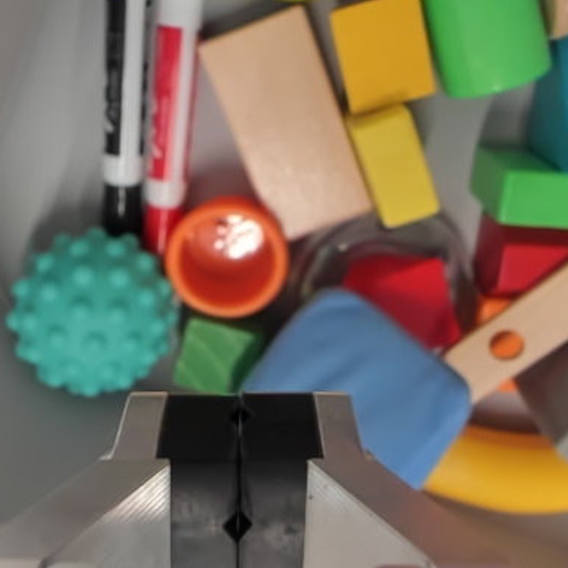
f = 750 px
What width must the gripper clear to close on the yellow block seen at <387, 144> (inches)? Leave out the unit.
0.9
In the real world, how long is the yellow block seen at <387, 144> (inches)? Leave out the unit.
1.8
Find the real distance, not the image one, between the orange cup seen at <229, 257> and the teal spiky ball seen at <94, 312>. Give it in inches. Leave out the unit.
3.0
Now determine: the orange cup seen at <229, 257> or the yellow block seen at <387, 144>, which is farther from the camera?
orange cup
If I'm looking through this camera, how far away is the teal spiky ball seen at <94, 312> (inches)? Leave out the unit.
11.3
